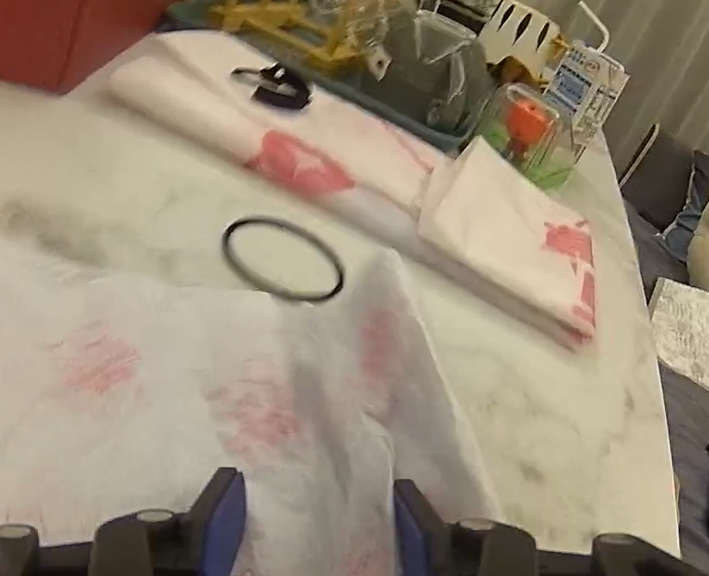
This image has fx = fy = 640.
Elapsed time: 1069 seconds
> The spot at pixel (x=521, y=239): how much farther than the spot at pixel (x=263, y=549)? Roughly is fine.
~0.20 metres
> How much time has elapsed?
1069 seconds
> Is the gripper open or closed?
Open
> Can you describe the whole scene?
A white marbled table holds pale cloths with red or pink markings, with a black ring lying between them and a small black object resting on the folded one. At the far end are a greenish tray, clear plastic items, something yellow and a printed carton. Dark cushioned seating is visible to the right, and two gripper fingers reach in from the bottom edge.
> Compare the depth of the spot at pixel (x=377, y=18) and the spot at pixel (x=322, y=228). Which is farther?
the spot at pixel (x=377, y=18)
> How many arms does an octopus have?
An octopus has eight arms.
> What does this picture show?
It shows a robot gripper over a marbled white tabletop with red-marked white cloths, a thin black ring and a cluster of assorted items at the far end.
> Does the gap between the lens and the point @ (x=351, y=385) exceed 0.09 metres?
yes
